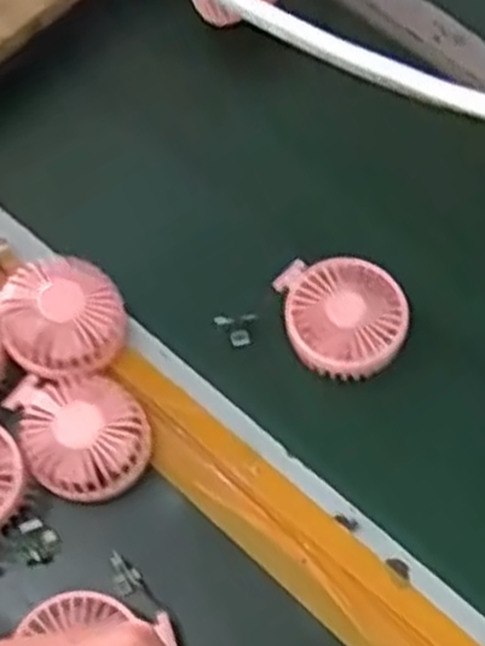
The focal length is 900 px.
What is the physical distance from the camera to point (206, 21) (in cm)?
86.3

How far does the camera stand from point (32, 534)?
25.39 inches

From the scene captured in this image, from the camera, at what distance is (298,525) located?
0.637 m

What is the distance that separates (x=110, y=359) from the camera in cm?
69.3

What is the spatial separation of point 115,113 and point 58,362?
0.307 m

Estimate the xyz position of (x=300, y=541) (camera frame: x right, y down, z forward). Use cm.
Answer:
(4.1, 15.7, 63.3)

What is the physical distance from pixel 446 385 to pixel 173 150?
1.136 ft

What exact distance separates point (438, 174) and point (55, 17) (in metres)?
0.373

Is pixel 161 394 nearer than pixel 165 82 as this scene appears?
Yes

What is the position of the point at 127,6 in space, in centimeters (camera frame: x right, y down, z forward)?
(-10.0, -27.9, 86.7)

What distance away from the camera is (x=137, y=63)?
2.869 feet

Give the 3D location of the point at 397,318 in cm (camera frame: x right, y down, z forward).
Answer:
(11.6, -0.3, 67.4)

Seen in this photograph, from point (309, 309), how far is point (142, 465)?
0.563 ft

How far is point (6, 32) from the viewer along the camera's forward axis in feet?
2.798

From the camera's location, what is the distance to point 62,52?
858 millimetres

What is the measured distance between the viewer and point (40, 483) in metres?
0.650

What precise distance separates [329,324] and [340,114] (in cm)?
27.7

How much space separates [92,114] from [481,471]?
0.488 metres

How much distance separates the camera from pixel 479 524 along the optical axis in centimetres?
78.6
